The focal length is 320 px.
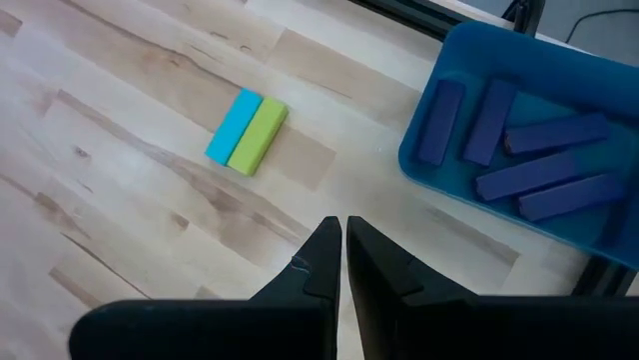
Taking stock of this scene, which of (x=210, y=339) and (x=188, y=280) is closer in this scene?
(x=210, y=339)

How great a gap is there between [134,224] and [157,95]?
0.139 meters

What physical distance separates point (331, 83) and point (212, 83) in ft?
0.415

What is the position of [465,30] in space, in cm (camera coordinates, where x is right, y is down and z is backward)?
(11.0, -10.9, -23.9)

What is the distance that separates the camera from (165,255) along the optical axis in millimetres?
326

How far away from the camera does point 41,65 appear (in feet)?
1.240

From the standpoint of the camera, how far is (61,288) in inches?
13.38

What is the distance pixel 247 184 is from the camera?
0.320m

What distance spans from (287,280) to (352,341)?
25.9cm

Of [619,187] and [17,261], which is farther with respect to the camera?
[17,261]

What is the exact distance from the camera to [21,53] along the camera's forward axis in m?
0.385

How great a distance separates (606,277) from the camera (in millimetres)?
246

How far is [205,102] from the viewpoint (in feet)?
1.109

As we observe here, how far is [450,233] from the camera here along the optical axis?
28.5cm

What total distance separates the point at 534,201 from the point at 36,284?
495 mm

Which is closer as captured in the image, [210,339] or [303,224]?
[210,339]

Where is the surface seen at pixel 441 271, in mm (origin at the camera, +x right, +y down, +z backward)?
(108, 82, -283)
